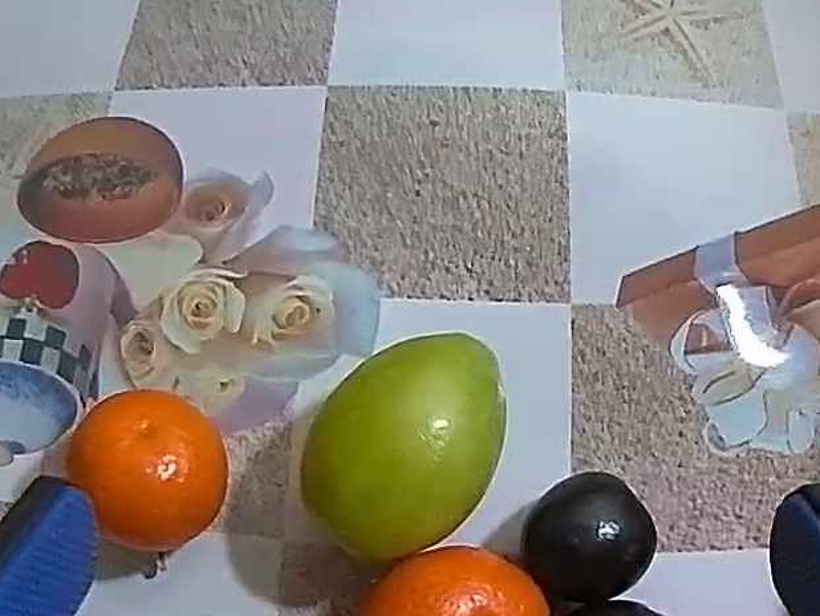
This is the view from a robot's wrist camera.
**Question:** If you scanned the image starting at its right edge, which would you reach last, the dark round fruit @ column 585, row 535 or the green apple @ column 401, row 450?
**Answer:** the green apple

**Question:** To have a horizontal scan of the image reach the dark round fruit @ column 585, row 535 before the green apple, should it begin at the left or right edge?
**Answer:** right

